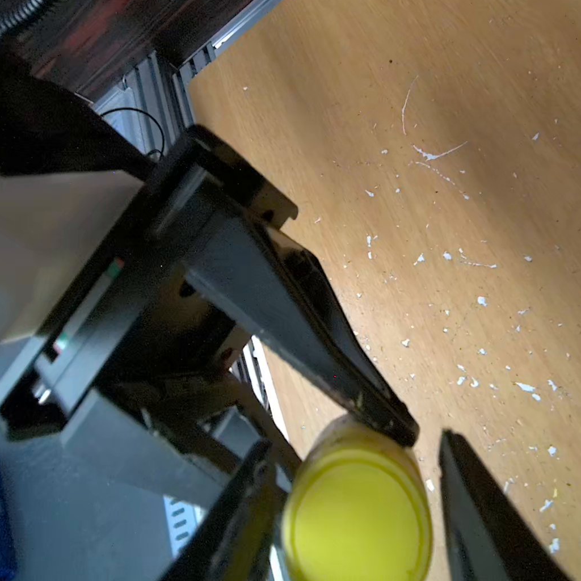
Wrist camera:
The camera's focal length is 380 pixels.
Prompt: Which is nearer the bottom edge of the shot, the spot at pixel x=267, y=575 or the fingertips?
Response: the spot at pixel x=267, y=575

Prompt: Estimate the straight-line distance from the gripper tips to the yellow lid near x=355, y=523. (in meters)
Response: 0.015 m

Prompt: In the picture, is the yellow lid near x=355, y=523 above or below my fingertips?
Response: below

